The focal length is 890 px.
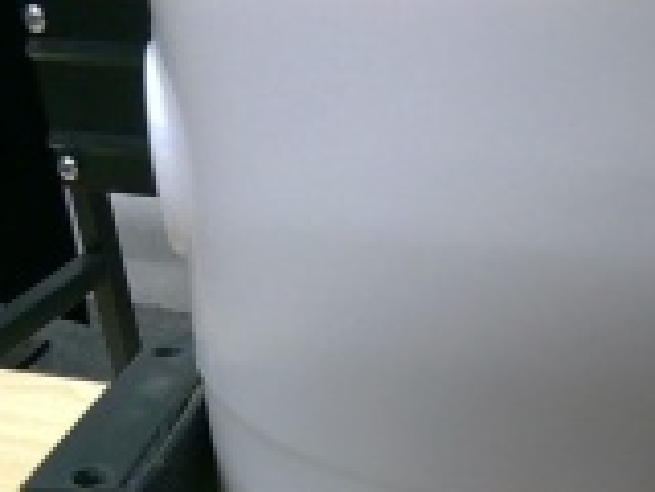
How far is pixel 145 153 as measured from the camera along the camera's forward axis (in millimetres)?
303

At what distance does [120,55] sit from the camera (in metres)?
0.291

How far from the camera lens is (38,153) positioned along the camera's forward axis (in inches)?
52.03

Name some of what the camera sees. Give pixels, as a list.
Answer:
- tall white lid (542,243)

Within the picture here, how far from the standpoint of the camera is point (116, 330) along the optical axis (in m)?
0.356

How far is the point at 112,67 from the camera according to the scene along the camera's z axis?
294 millimetres

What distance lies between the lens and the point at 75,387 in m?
0.511

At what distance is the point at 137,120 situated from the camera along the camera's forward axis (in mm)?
300

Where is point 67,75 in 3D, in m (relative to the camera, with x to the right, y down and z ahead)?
(-0.082, -0.054, 0.303)

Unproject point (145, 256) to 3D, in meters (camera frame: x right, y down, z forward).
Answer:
(-0.421, 0.030, 2.162)

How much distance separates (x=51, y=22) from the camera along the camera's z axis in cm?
29.7
